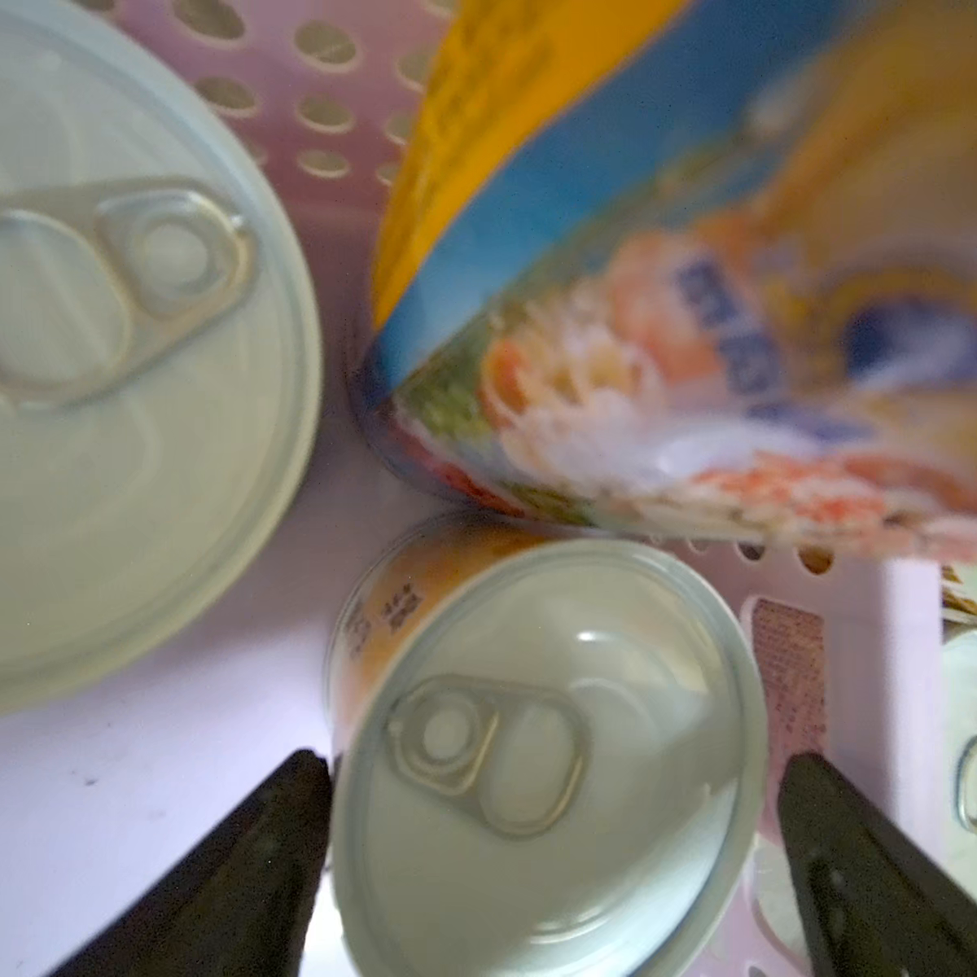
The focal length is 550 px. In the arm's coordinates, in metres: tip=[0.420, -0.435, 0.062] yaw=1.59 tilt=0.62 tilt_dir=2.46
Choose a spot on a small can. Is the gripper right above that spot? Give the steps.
Small can: at (549, 746)
Where the gripper would land: (547, 782)
Error right in the picture ~ -0.003 m
Error up in the picture ~ 0.010 m
Picture right, in the arm's axes = (cos(yaw), sin(yaw)) = (cos(1.59), sin(1.59)) = (-0.019, 1.000)
Picture up, in the arm's axes = (-sin(yaw), cos(yaw)) = (-1.000, -0.019)
Move = error right * picture right + error up * picture up = -0.003 * (-0.019, 1.000) + 0.010 * (-1.000, -0.019) = (-0.010, -0.003) m
Goal = tip + move = (0.420, -0.435) + (-0.010, -0.003) = (0.410, -0.438) m
Distance to move = sqrt((-0.010)**2 + (-0.003)**2) = 0.010 m
Lined up (within 0.02 m)? 0.010 < 0.02, so yes
